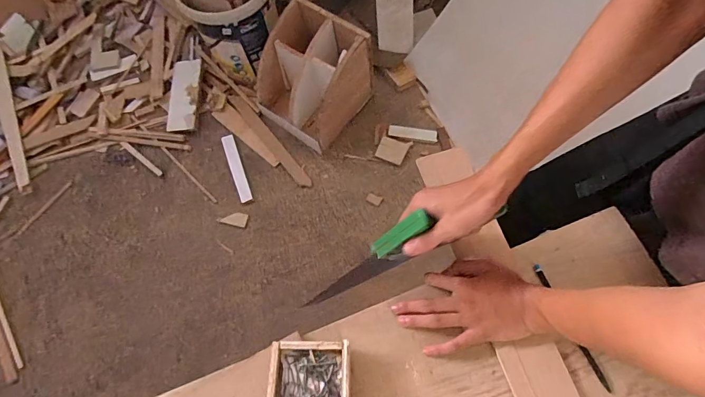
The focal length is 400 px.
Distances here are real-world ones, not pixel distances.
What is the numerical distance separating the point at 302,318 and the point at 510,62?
47.01 inches

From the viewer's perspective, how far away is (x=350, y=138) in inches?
57.31

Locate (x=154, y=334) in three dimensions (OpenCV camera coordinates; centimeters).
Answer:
(-62.2, 42.8, 125.9)

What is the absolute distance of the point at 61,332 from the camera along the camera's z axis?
125.9cm

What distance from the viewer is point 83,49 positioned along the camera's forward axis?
154.2 centimetres

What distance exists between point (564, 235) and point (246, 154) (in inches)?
44.01

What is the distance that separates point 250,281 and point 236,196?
11.95 inches

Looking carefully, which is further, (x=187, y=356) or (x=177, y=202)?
(x=177, y=202)

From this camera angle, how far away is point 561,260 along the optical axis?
1.795 feet

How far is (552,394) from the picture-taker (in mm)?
494

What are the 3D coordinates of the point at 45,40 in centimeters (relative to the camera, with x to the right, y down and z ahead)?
(-117.0, -59.9, 152.3)

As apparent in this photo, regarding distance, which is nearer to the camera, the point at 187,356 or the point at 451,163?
the point at 187,356

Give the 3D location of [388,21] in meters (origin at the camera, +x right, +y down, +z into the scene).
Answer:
(0.135, -0.661, 1.494)

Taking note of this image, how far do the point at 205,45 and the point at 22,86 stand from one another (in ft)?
2.405

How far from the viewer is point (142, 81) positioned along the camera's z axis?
151.1 centimetres

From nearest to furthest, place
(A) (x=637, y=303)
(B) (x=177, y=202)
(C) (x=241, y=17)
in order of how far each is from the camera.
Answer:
(A) (x=637, y=303)
(C) (x=241, y=17)
(B) (x=177, y=202)

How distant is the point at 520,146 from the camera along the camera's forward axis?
404 millimetres

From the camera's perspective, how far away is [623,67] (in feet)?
1.151

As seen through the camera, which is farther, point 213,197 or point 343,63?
point 213,197

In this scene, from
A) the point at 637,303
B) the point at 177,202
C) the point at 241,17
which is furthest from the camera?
the point at 177,202

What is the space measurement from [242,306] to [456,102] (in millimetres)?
1035

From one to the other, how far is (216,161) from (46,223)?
1.969 feet

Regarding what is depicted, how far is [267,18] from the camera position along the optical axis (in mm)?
1350
